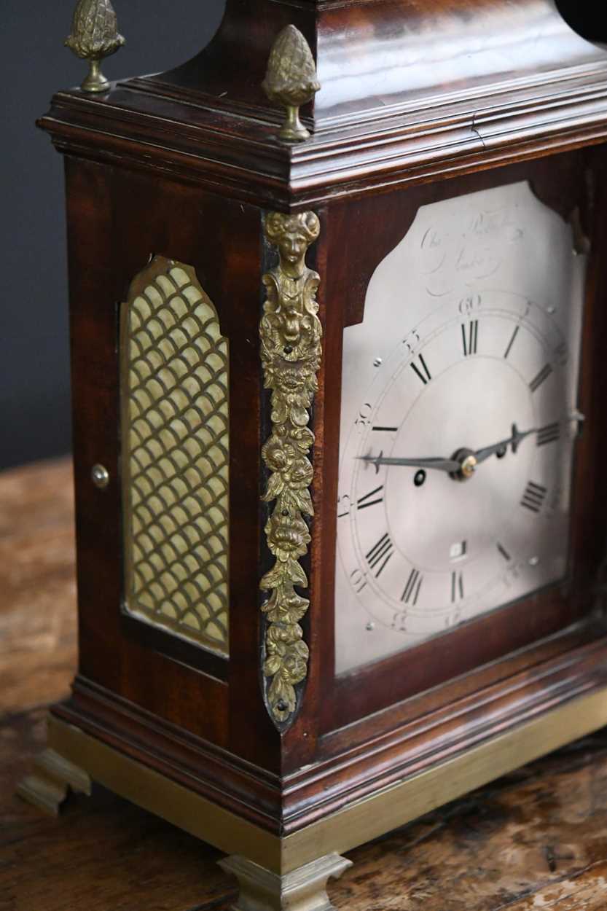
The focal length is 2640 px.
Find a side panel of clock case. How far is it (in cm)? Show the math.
Position in the image: (98, 294)
Endpoints: (148, 176), (180, 727)
Size in pixels = √((180 − 148)² + (727 − 176)²) = 552 px
Physical size ≈ 29.5 cm
Distance = focal length × physical size / size in pixels = 2640 × 29.5 / 552 = 141.1 cm
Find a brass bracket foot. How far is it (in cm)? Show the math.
Position in the image: (53, 783)
Endpoints: (18, 795), (84, 772)
Size in pixels = √((84 − 18)² + (795 − 772)²) = 70 px
Physical size ≈ 4.1 cm
Distance = focal length × physical size / size in pixels = 2640 × 4.1 / 70 = 154.6 cm
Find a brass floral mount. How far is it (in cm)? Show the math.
Position in the image: (289, 448)
Endpoints: (282, 721), (293, 215)
Size in pixels = √((293 − 282)² + (721 − 215)²) = 506 px
Physical size ≈ 25.7 cm
Distance = focal length × physical size / size in pixels = 2640 × 25.7 / 506 = 134.1 cm
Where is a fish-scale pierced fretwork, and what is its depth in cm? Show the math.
Position in the image: (176, 454)
Endpoints: (167, 259), (184, 637)
Size in pixels = √((184 − 167)² + (637 − 259)²) = 378 px
Physical size ≈ 20.2 cm
Distance = focal length × physical size / size in pixels = 2640 × 20.2 / 378 = 141.1 cm
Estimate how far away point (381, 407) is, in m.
1.396
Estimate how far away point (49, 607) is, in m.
1.751
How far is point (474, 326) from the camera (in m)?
1.436
